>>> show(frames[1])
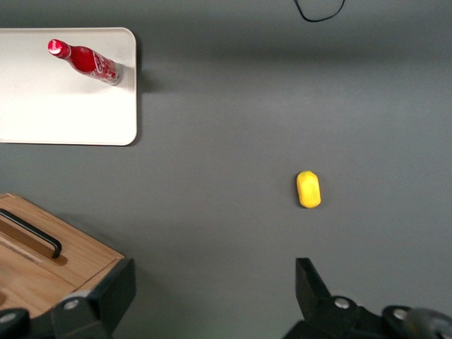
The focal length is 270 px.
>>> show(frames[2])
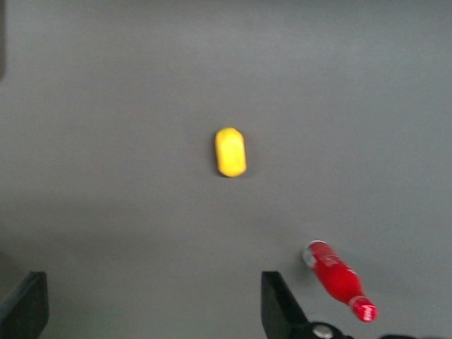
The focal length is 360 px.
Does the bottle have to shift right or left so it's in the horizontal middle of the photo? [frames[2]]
Left.
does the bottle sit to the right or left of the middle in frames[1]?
Left.
